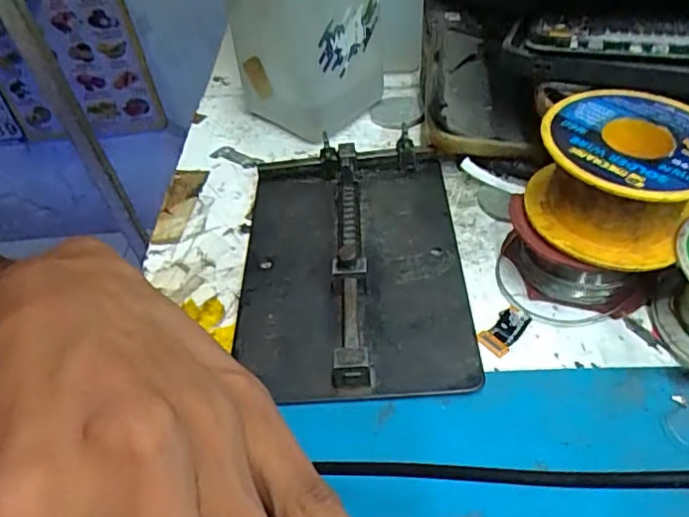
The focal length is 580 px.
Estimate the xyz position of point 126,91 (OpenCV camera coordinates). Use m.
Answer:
(-0.553, -0.423, 1.494)

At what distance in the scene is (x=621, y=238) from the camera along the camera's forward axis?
16.9 centimetres

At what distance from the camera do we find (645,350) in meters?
0.180

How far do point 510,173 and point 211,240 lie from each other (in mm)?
125

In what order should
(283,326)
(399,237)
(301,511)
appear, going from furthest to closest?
1. (399,237)
2. (283,326)
3. (301,511)

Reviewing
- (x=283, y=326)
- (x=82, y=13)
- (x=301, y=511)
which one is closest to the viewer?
(x=301, y=511)

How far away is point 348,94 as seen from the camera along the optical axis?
0.900 feet

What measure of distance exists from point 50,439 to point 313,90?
195 mm

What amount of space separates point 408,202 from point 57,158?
5.218 ft

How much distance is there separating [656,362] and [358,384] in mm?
92

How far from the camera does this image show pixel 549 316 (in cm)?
19.3

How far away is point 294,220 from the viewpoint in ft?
0.770

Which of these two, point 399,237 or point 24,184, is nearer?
point 399,237

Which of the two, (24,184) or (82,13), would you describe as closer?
(82,13)

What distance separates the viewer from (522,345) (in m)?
0.186

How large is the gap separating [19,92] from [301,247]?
5.049 ft

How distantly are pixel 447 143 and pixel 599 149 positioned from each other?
0.082 meters

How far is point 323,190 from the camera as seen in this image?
243mm

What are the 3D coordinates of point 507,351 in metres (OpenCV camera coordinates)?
(0.052, 0.030, 0.185)

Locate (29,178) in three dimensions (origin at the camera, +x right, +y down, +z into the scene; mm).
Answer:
(-873, -222, 1630)

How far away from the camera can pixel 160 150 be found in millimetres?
1544

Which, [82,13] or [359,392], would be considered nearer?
[359,392]

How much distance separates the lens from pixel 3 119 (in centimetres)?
153.1
